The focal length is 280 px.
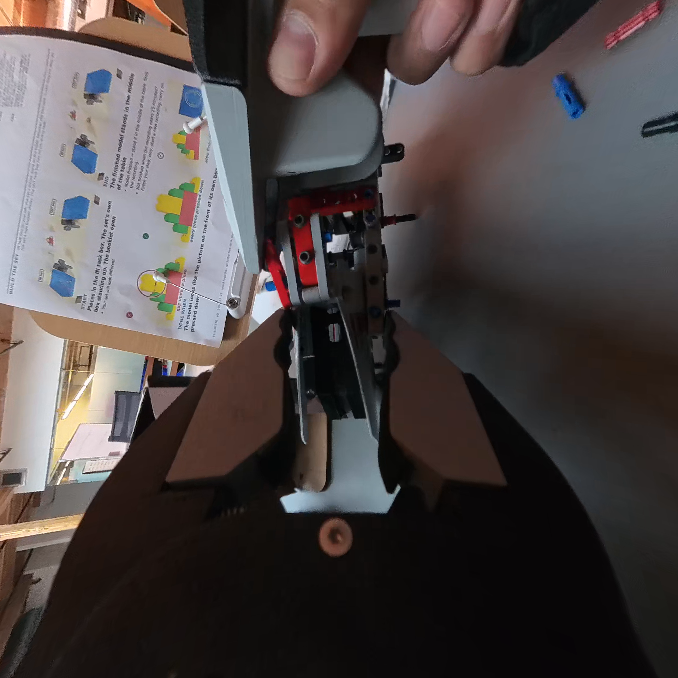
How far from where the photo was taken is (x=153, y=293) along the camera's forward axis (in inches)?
12.18

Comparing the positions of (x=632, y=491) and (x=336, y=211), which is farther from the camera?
(x=336, y=211)

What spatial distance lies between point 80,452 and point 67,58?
13.656ft

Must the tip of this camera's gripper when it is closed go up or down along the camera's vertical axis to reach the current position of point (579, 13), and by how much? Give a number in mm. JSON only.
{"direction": "up", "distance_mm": 91}

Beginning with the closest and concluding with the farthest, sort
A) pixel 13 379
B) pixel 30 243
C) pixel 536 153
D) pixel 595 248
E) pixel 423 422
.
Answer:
pixel 423 422 → pixel 595 248 → pixel 536 153 → pixel 30 243 → pixel 13 379

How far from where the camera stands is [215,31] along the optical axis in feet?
0.267

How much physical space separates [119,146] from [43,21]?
744.2 cm

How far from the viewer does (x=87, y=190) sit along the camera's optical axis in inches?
11.85

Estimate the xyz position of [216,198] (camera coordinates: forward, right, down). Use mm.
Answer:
(304, -131, -150)

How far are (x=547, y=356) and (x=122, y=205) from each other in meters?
0.397

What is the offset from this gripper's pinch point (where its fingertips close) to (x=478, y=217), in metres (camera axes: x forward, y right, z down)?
(0.006, 0.078, -0.053)

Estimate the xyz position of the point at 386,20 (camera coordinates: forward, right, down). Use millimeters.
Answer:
(96, 16, -107)

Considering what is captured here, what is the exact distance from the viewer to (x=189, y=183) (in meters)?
0.305

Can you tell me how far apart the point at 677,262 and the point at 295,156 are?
0.134 meters

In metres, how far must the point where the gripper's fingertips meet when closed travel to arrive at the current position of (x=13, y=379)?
7.117

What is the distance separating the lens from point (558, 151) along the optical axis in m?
0.129

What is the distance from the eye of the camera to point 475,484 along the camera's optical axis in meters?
0.062

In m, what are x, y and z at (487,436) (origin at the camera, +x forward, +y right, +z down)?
(0.072, 0.038, 0.025)

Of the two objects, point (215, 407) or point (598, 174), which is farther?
point (598, 174)

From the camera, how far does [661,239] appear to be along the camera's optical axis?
9.8 centimetres

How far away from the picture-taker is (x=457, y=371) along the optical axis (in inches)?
3.68

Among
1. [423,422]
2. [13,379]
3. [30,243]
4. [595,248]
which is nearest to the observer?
[423,422]

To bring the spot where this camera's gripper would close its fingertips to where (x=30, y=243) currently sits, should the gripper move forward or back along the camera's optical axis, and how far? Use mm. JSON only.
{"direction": "forward", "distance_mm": 150}

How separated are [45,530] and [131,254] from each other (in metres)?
7.528

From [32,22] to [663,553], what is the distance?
782.7 centimetres

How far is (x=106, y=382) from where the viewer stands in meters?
4.973

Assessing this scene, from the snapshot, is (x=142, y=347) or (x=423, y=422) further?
(x=142, y=347)
